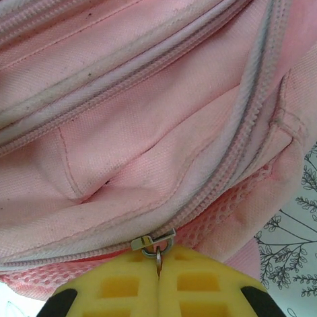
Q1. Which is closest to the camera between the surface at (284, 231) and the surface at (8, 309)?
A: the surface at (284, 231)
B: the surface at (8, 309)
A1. A: the surface at (284, 231)

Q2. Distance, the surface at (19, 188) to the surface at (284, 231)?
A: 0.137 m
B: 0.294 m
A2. A: 0.137 m

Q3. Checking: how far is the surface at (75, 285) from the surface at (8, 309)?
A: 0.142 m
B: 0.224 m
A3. A: 0.142 m

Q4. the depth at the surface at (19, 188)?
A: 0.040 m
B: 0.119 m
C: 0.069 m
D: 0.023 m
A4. B: 0.119 m

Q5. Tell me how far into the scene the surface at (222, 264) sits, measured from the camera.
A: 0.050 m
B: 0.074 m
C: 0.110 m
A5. B: 0.074 m

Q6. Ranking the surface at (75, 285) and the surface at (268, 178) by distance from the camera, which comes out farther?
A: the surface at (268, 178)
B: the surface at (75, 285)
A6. A: the surface at (268, 178)

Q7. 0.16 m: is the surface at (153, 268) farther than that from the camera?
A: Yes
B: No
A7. B: No

